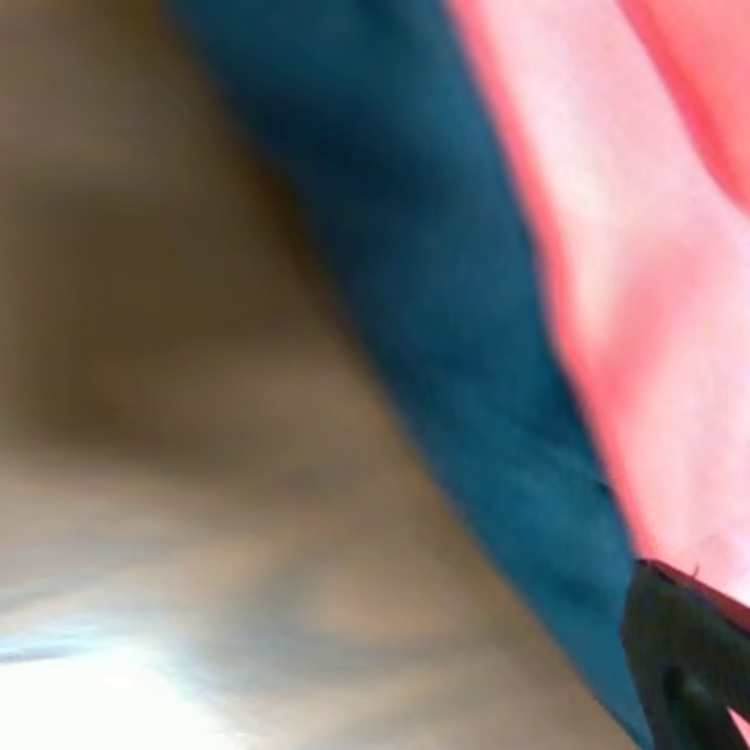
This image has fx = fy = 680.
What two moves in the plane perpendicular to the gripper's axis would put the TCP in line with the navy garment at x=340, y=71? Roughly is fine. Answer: The gripper should go 1 cm right and 7 cm up.
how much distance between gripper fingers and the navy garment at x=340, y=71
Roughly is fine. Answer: About 16 cm from the navy garment.
